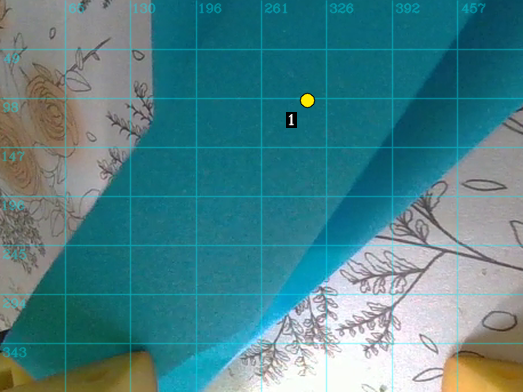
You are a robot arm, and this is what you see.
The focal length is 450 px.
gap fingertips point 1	0.056 meters
